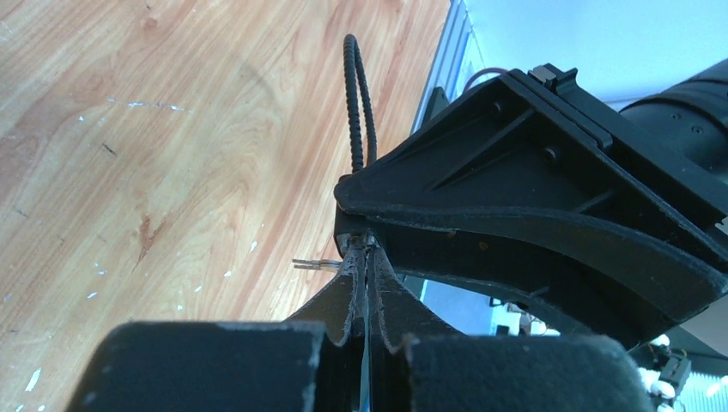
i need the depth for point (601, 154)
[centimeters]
Looks like 12 centimeters.
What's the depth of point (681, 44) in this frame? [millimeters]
566 millimeters from the camera.
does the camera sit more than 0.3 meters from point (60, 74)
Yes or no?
No
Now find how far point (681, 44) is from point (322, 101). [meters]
Roughly 0.60 meters.
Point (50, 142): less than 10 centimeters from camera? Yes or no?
No
